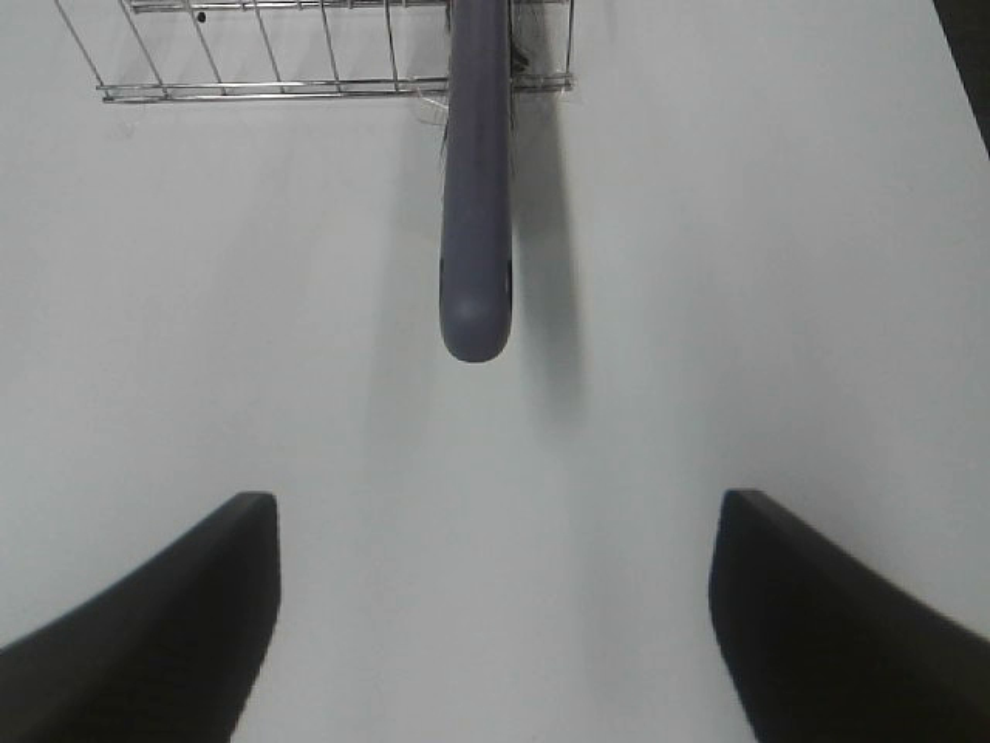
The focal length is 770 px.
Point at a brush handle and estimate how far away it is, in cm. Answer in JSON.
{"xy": [475, 186], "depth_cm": 29.8}
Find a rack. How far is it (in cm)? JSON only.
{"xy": [280, 53], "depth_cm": 51.2}
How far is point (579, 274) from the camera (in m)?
0.43
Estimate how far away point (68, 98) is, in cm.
48.7
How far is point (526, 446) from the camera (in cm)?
38.6
